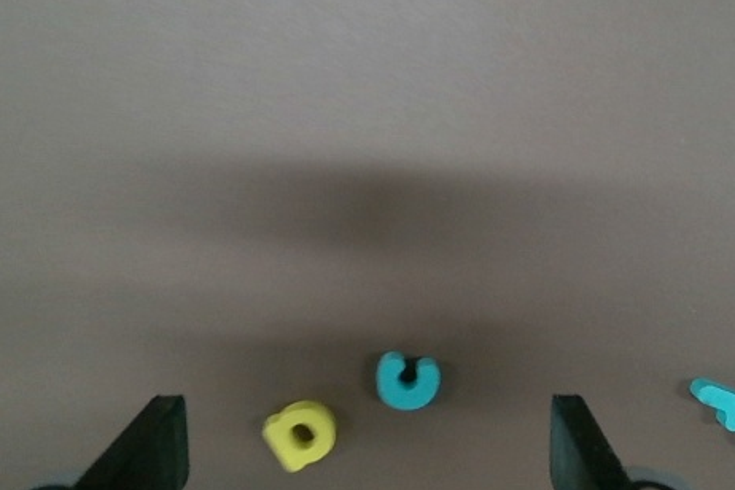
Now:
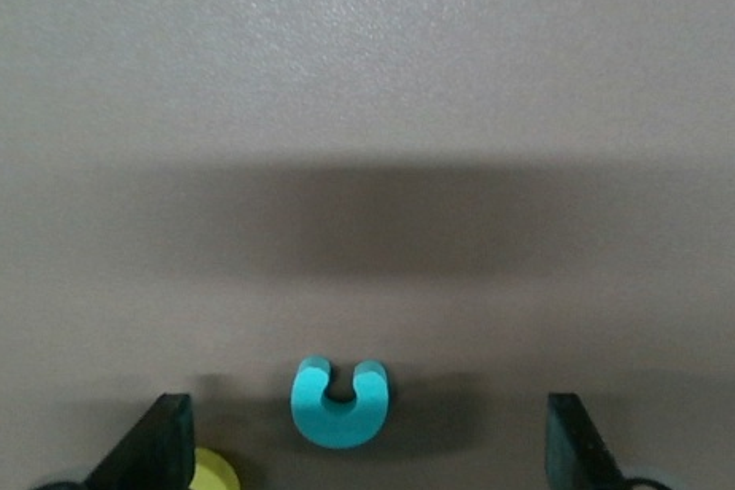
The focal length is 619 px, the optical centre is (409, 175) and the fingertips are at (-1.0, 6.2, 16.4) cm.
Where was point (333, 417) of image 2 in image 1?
[403, 390]
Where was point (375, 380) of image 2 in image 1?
[431, 371]
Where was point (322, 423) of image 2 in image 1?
[396, 393]
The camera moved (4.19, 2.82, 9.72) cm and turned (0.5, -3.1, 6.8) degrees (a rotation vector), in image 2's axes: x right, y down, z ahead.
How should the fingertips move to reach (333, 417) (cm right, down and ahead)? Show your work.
In image 1: (403, 390)
Lens distortion: small
Corrected for the turn = (403, 390) rotated by (-0.5, 3.1, -6.8) degrees = (462, 394)
Disparity in x = 462 - 333 = 129 px
Pixels from centre = 462 - 409 = 53 px
Depth = (focal length * move right - pixels from centre * move ahead) / disparity = (619 * 4.19 - 53 * 9.72) / 129 = (2593.61 - 515.16) / 129 = 2078.45 / 129 = 16.1 cm
Right of the camera = (x - centre x) * depth / focal length = (333 - 409) * 16.1 / 619 = -2.0 cm
Down from the camera = (y - centre y) * depth / focal length = (417 - 175) * 16.1 / 619 = 6.3 cm
From the fingertips = (right, down, depth) - fingertips = (-2.0, 6.3, 16.1) - (-1.0, 6.2, 16.4) = (-1.0, 0.1, -0.3) cm
Between the fingers? yes
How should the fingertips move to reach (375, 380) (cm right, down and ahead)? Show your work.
In image 1: (431, 371)
Lens distortion: small
Corrected for the turn = (431, 371) rotated by (-0.5, 3.1, -6.8) degrees = (488, 372)
Disparity in x = 488 - 375 = 113 px
Pixels from centre = 488 - 409 = 79 px
Depth = (focal length * move right - pixels from centre * move ahead) / disparity = (619 * 4.19 - 79 * 9.72) / 113 = (2593.61 - 767.88) / 113 = 1825.73 / 113 = 16.2 cm
Right of the camera = (x - centre x) * depth / focal length = (375 - 409) * 16.2 / 619 = -0.9 cm
Down from the camera = (y - centre y) * depth / focal length = (380 - 175) * 16.2 / 619 = 5.4 cm
From the fingertips = (right, down, depth) - fingertips = (-0.9, 5.4, 16.2) - (-1.0, 6.2, 16.4) = (0.1, -0.8, -0.2) cm
Between the fingers? yes
